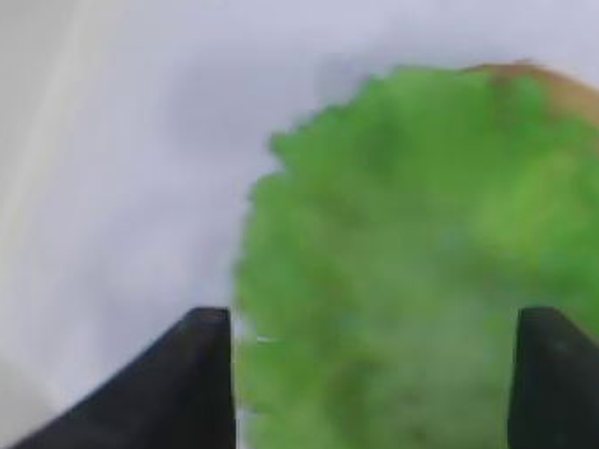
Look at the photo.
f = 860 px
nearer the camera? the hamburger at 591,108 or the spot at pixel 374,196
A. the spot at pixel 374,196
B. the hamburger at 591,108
B

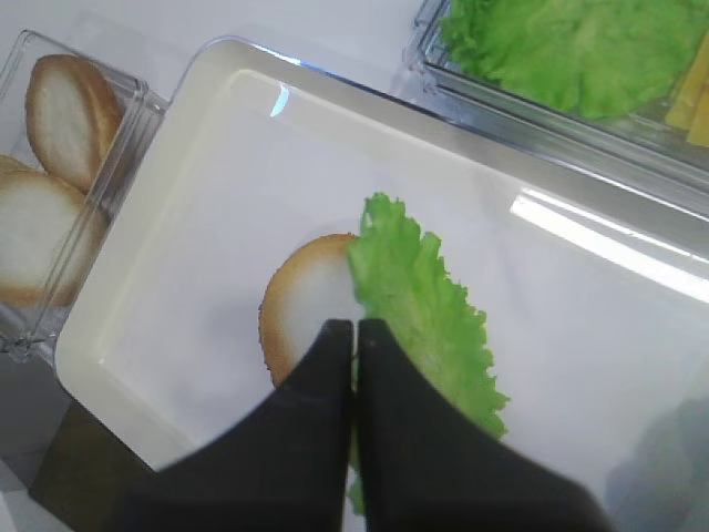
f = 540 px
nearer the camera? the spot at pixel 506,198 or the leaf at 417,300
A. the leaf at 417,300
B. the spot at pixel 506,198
A

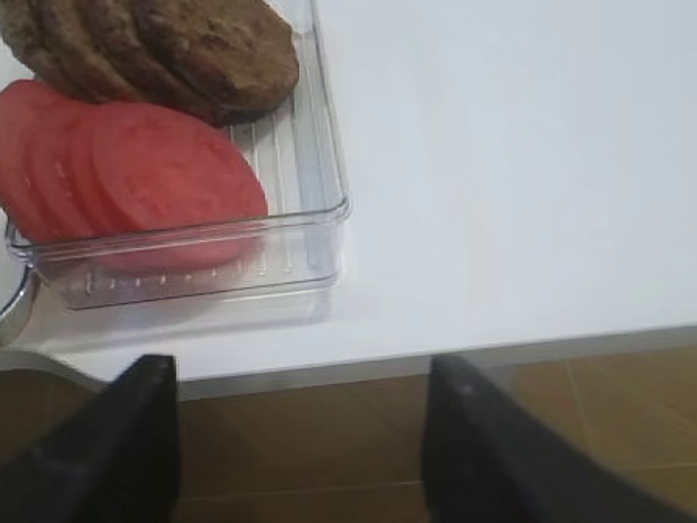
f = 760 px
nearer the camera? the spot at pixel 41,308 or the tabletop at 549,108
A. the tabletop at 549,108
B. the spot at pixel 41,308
B

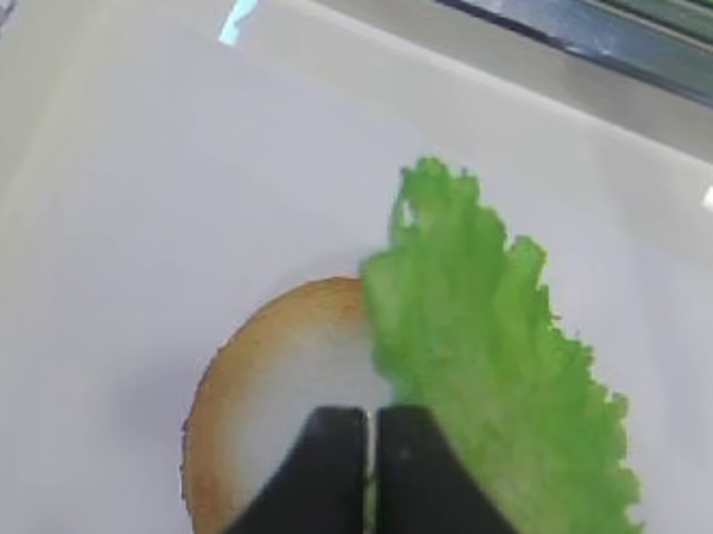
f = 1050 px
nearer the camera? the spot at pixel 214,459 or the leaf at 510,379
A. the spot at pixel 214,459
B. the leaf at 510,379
B

